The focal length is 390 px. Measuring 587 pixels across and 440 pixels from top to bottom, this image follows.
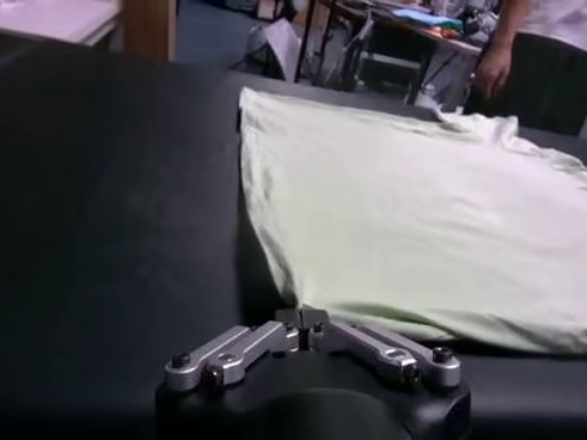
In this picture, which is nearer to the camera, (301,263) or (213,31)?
(301,263)

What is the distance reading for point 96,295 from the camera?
0.788 feet

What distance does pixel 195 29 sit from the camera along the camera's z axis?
4.360 m

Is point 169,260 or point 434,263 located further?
point 434,263

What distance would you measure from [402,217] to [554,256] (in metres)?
0.154

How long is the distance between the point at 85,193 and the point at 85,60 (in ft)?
1.119

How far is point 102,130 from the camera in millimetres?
404

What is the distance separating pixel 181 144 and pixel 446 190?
302mm

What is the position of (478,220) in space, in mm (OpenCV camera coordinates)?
(192, 1, 411)

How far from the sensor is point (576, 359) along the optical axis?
0.281m

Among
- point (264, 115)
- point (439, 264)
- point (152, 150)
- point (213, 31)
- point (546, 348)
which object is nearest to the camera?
point (546, 348)

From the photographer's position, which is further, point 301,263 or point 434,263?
point 434,263

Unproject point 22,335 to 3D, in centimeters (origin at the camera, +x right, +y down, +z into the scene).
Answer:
(-14.8, 6.3, 20.9)

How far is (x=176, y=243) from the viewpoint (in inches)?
11.57

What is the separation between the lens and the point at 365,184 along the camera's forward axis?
0.424 m

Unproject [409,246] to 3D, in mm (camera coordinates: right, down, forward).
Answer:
(101, 23, 346)

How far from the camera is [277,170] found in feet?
1.342

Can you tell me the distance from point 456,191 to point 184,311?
344 mm

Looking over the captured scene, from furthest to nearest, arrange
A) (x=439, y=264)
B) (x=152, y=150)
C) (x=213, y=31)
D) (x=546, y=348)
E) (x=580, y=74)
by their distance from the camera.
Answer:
1. (x=213, y=31)
2. (x=580, y=74)
3. (x=152, y=150)
4. (x=439, y=264)
5. (x=546, y=348)

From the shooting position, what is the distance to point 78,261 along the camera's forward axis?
0.849 ft

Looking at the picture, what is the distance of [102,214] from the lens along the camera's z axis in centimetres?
30.1

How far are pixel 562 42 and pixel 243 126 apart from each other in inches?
43.19

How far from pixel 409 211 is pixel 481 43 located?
5.533ft
